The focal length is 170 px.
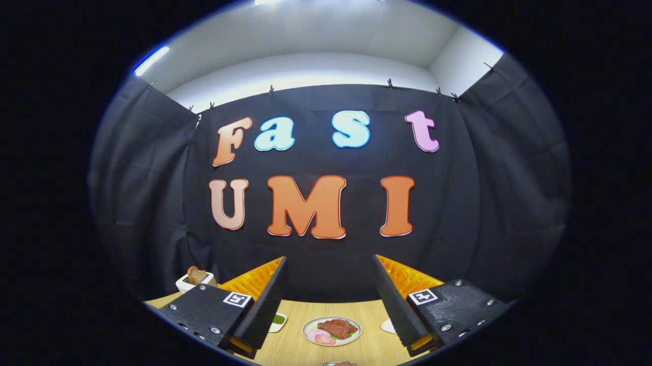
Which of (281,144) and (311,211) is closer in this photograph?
(311,211)

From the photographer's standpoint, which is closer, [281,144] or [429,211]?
[429,211]

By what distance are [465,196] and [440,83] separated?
53.56 inches

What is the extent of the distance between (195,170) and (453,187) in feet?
4.978

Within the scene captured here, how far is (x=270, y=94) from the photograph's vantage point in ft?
2.883

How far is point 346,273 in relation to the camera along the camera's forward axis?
2.117 ft

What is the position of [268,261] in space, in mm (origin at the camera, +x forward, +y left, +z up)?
(688, 296, -393)

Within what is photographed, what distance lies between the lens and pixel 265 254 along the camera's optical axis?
2.284 feet

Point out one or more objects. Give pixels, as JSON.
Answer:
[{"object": "small white dish", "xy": [278, 321]}, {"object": "round white plate", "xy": [331, 331]}, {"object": "white toaster-like box", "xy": [195, 279]}, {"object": "wooden table", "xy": [295, 351]}]

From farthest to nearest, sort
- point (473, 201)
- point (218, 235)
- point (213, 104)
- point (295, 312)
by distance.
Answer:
point (213, 104), point (218, 235), point (473, 201), point (295, 312)

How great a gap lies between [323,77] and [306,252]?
4.490 ft

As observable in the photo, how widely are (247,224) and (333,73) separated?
136.8cm

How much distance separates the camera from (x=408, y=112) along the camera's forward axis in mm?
745

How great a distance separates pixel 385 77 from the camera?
1003 mm

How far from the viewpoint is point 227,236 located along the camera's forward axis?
0.739m

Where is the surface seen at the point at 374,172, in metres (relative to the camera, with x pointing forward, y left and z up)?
(0.710, -0.191, 0.088)

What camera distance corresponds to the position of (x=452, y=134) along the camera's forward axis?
0.694 meters

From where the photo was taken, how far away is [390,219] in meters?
0.671
